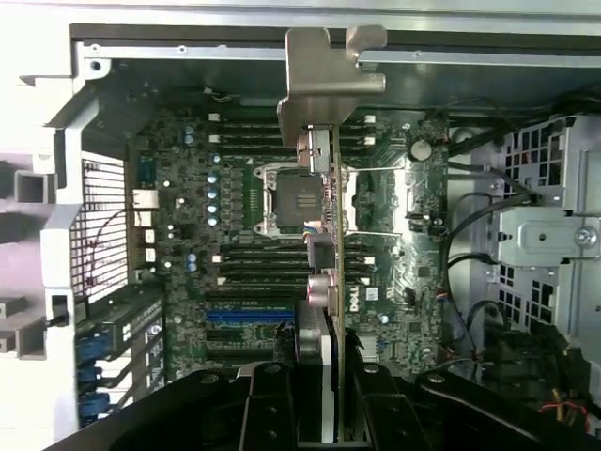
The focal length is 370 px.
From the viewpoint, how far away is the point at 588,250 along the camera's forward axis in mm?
297

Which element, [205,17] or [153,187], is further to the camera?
[153,187]

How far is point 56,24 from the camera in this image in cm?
20.7

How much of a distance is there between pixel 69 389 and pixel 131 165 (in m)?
0.195

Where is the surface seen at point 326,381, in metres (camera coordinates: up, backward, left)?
(-0.048, -0.117, -0.008)

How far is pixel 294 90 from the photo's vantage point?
0.104 m

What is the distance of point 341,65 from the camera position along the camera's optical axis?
0.343 feet

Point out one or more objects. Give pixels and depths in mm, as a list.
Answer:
- silver bracket (331, 67): 105 mm

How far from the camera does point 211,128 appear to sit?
35.8 cm

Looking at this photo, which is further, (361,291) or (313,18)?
(361,291)

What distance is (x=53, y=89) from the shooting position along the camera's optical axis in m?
0.214

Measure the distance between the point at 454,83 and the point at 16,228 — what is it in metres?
0.429

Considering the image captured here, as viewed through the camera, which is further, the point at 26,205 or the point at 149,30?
the point at 26,205

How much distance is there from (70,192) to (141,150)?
5.30 inches

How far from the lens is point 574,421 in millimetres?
301

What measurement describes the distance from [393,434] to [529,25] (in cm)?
24.5

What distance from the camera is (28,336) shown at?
0.354 metres

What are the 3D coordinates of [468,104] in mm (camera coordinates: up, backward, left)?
(117, -342, -157)
